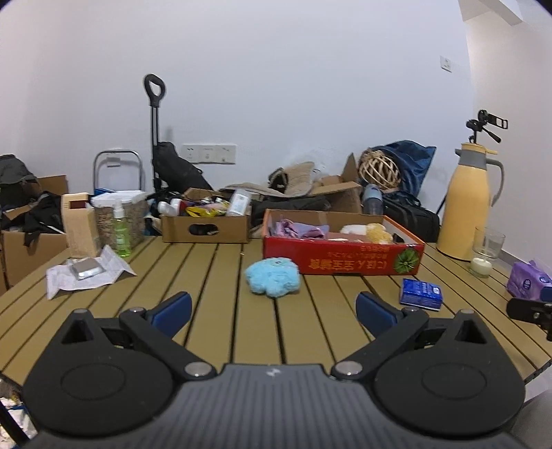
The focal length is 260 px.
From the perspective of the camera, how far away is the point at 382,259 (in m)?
0.46

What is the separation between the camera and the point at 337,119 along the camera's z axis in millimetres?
1106

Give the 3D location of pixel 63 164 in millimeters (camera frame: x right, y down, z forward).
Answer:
(-1167, -363, 1040)

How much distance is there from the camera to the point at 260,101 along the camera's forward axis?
1.06 meters

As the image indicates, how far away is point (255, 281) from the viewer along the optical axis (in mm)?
397

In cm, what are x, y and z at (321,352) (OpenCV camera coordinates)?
(5.6, 14.4, 27.8)

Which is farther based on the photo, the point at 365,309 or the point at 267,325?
the point at 267,325

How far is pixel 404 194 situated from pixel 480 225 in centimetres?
52.4

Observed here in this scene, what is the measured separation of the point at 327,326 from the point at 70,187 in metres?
1.47

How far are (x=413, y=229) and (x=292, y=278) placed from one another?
475 mm

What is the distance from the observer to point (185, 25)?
904 mm

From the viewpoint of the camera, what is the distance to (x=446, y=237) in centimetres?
58.2

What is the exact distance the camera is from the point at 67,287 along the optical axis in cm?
33.9

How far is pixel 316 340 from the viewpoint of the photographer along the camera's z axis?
0.30 m

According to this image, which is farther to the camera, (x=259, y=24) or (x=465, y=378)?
(x=259, y=24)

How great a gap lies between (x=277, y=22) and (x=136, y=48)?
2.320 feet

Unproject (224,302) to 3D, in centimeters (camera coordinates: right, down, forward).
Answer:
(-7.6, 10.9, 37.5)

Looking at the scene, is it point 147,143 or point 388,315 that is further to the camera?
point 147,143

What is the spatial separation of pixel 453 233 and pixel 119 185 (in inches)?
54.40

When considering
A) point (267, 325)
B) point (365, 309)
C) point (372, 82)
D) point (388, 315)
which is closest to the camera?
point (388, 315)

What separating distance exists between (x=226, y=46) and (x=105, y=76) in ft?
2.11

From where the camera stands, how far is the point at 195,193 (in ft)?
2.78

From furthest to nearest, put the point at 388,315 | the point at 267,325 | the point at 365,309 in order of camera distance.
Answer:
the point at 267,325
the point at 365,309
the point at 388,315
